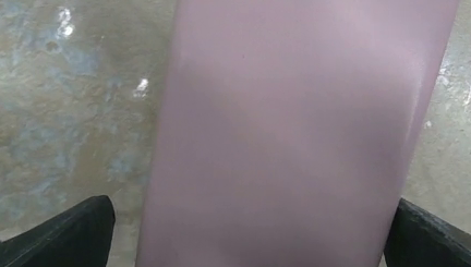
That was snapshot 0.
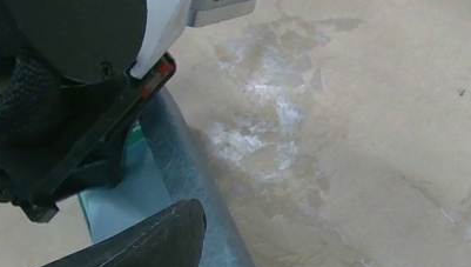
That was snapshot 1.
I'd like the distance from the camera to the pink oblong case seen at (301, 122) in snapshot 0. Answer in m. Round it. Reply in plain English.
The distance between the camera and the pink oblong case seen at (301, 122) in snapshot 0 comes out to 0.12 metres.
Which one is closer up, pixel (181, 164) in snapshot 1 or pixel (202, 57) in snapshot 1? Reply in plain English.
Between pixel (181, 164) in snapshot 1 and pixel (202, 57) in snapshot 1, the one closer to the camera is pixel (181, 164) in snapshot 1.
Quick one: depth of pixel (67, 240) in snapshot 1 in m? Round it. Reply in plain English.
Pixel (67, 240) in snapshot 1 sits 0.37 metres from the camera.
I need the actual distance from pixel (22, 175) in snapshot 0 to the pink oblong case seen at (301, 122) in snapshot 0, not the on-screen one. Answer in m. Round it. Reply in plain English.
The direct distance between pixel (22, 175) in snapshot 0 and the pink oblong case seen at (301, 122) in snapshot 0 works out to 0.10 metres.
